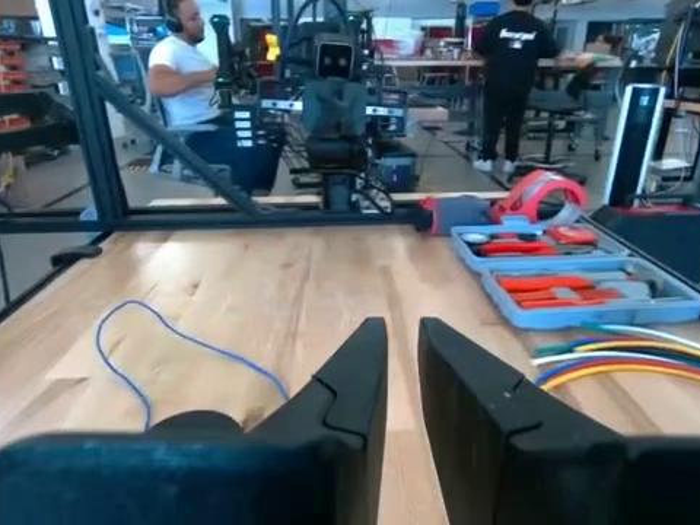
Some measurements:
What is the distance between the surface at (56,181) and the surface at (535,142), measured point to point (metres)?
4.28m.
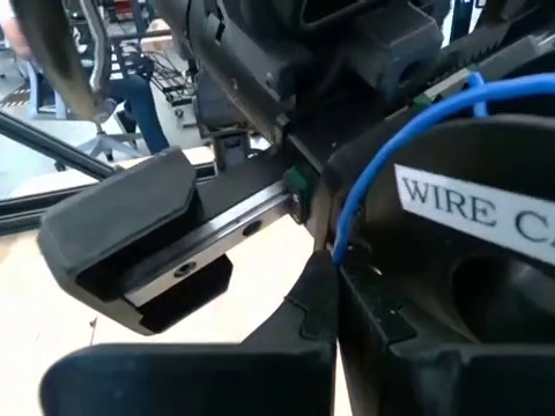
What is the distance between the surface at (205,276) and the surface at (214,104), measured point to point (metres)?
0.40m.
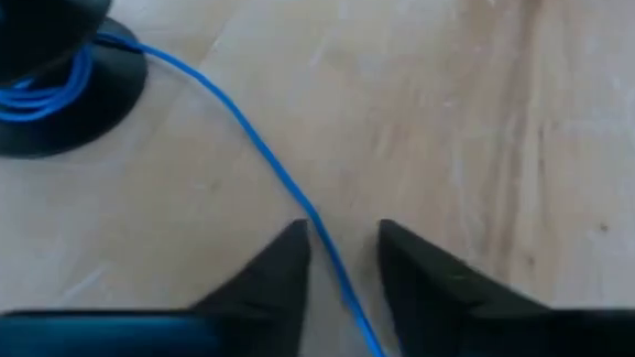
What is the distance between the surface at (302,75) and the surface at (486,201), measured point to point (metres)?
0.08m.
